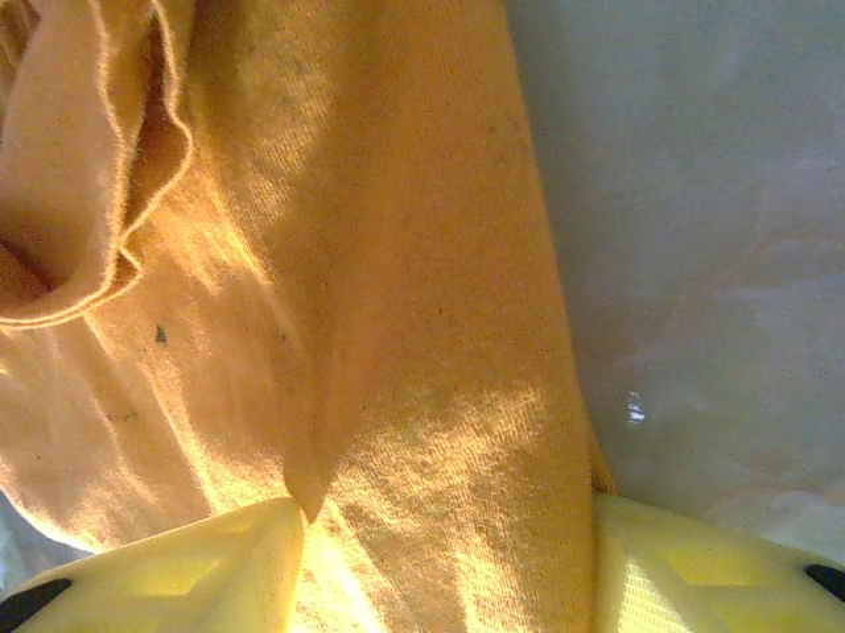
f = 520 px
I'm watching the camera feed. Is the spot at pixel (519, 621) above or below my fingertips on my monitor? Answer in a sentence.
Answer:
The spot at pixel (519, 621) appears below the fingertips in the 2D image.
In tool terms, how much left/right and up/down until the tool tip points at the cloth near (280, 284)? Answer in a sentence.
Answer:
Depth aside, aligning with the cloth near (280, 284) needs a move of 27 millimetres to the left and 40 millimetres up.
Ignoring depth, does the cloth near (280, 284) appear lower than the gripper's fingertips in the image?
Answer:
No.
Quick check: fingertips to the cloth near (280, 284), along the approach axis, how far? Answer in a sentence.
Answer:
In the pointing direction, the distance still to close between the jaws and the cloth near (280, 284) is 14 millimetres.
